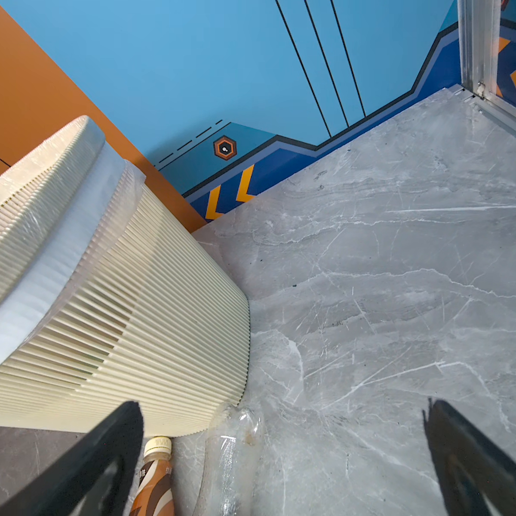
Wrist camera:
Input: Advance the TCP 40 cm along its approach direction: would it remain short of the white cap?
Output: No.
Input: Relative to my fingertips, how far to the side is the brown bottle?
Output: Left 14.2 cm.
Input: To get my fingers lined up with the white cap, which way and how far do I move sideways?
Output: Left 15.5 cm.
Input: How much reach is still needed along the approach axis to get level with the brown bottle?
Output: Approximately 12.1 cm.
